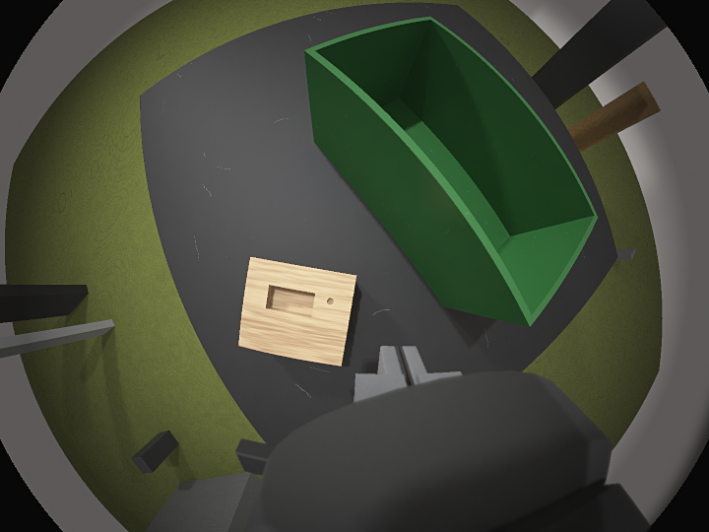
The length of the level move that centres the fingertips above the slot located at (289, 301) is 7.4 centimeters.
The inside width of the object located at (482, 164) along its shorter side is 14.9 centimeters.
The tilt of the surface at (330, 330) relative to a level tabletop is 0 degrees.
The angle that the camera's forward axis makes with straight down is 6 degrees.
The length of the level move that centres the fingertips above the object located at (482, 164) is 18.8 centimeters.
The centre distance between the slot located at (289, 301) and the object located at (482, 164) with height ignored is 22.2 centimeters.
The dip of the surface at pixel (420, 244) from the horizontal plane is 90 degrees.
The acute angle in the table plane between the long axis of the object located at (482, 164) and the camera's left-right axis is 52 degrees.
